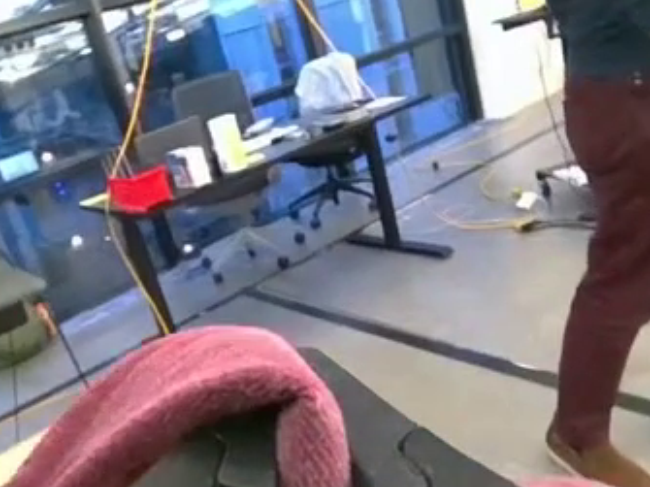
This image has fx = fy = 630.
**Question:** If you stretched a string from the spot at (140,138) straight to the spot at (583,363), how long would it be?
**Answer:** 1.77 meters

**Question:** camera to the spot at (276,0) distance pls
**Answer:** 4.25 meters

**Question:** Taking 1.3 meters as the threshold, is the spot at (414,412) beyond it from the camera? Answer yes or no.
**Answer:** yes

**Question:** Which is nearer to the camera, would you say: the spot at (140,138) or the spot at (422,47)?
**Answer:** the spot at (140,138)

